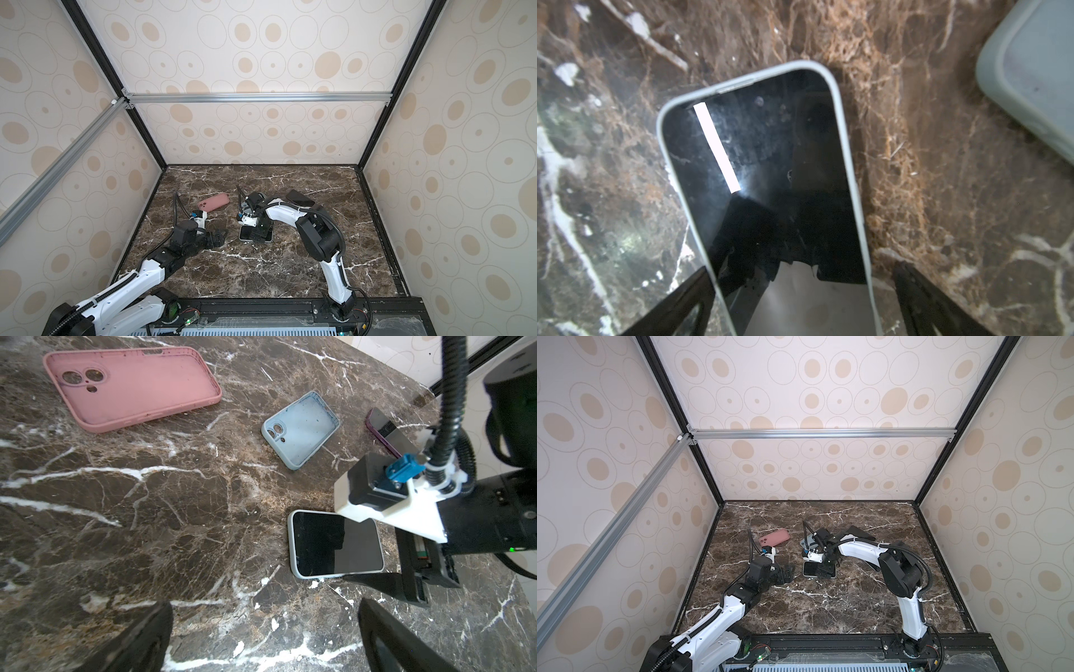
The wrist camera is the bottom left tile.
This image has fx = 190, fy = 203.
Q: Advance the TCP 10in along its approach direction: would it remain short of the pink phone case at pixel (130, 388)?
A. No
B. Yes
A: A. No
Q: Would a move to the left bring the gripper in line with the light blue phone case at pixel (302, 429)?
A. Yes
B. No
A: B. No
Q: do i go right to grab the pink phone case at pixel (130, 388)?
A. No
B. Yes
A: A. No
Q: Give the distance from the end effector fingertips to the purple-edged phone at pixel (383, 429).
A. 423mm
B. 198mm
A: A. 423mm
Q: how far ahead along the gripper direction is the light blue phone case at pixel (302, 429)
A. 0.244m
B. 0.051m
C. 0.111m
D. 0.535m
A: A. 0.244m
